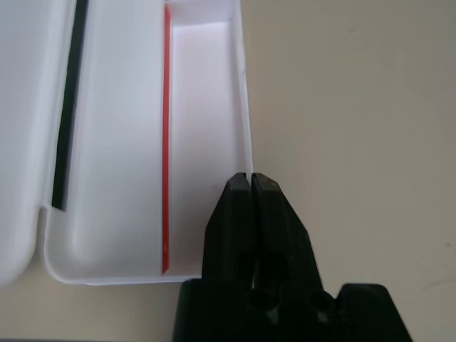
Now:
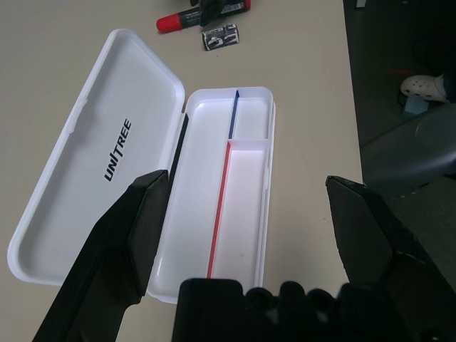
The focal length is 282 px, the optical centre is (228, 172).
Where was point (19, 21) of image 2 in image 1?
out of view
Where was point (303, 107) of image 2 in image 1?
[430, 23]
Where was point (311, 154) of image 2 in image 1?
[437, 116]
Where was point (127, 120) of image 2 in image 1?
out of view
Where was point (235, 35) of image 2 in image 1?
out of view
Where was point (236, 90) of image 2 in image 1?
out of view
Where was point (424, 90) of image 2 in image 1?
out of view
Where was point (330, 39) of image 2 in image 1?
out of view
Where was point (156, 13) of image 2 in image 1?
out of view
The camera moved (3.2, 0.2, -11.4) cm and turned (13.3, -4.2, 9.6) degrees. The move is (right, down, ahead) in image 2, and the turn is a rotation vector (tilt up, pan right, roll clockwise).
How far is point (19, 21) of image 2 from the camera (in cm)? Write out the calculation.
Match in image 1: out of view, so can't triangulate
Depth by eye ~ 46.0 cm
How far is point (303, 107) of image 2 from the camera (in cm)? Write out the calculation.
Match in image 1: (430, 23)
Lens distortion: small
With the camera's turn undone = (430, 23) rotated by (-13.3, 4.2, -9.6) degrees = (418, 63)
Parallax in x = 418 - 303 = 115 px
Pixels from centre = 418 - 228 = 190 px
Depth = (focal length * move right - pixels from centre * move ahead) / parallax = (282 * 3.2 - 190 * (-11.4)) / 115 = (902.4 - (-2166)) / 115 = 3068.4 / 115 = 26.7 cm
